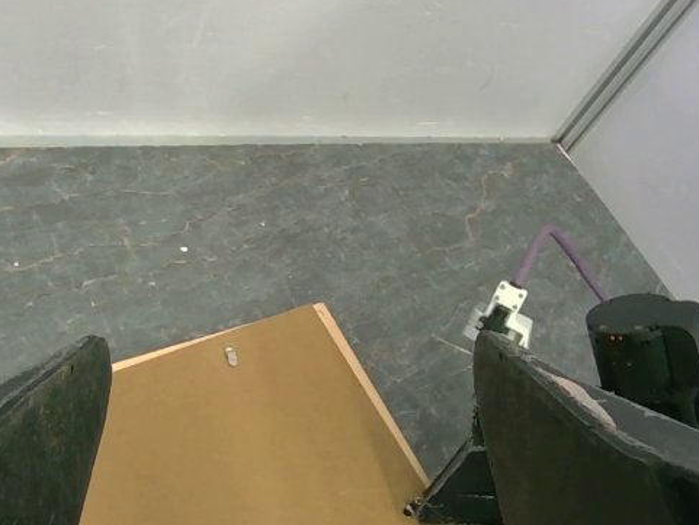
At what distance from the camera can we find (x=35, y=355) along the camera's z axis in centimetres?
50.3

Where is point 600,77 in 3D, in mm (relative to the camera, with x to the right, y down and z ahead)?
(367, -271, 957)

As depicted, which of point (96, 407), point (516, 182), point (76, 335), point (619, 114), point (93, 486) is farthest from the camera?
point (619, 114)

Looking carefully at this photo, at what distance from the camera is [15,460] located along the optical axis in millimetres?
94

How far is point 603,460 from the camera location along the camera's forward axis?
0.088 m

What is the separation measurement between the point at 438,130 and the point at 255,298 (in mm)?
426

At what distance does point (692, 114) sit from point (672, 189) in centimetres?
10.2

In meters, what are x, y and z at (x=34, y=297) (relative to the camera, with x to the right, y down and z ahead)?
(-0.280, 0.031, 0.533)

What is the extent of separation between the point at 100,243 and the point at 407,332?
323mm

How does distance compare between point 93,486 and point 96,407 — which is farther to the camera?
point 93,486

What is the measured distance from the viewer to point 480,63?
0.838m

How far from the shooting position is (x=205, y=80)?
0.691 m

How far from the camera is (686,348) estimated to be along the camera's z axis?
1.294 ft

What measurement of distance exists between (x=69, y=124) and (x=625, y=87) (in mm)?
771

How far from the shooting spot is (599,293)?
0.757 meters

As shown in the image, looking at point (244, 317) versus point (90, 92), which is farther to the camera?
point (90, 92)

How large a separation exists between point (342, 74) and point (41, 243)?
0.398 meters

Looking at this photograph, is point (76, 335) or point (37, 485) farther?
point (76, 335)

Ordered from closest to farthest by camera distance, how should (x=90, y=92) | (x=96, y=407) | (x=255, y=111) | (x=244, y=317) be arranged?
(x=96, y=407) < (x=244, y=317) < (x=90, y=92) < (x=255, y=111)

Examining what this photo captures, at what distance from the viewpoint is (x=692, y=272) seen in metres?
0.889

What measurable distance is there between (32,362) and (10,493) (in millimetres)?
461

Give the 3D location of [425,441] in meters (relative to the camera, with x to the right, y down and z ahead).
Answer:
(0.069, 0.167, 0.592)

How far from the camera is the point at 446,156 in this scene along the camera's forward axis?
2.896ft
